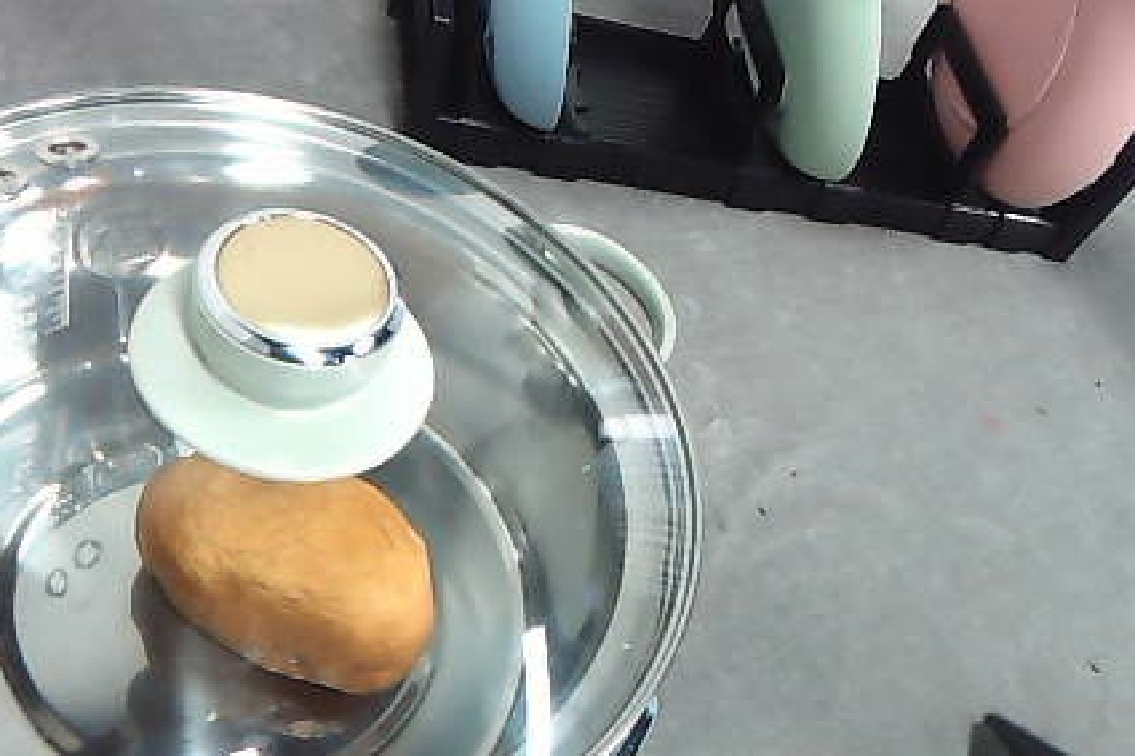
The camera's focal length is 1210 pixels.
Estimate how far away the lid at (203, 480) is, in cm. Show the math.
Physical size ≈ 20.1 cm
Endpoints: (114, 725), (337, 118)
Size in the image = sqrt((337 - 114)^2 + (725 - 118)^2) = 647 px
Distance = focal length * physical size / size in the image = 1210 * 20.1 / 647 = 37.6 cm
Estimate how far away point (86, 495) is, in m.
0.412
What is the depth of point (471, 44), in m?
0.571
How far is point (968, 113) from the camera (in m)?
0.678
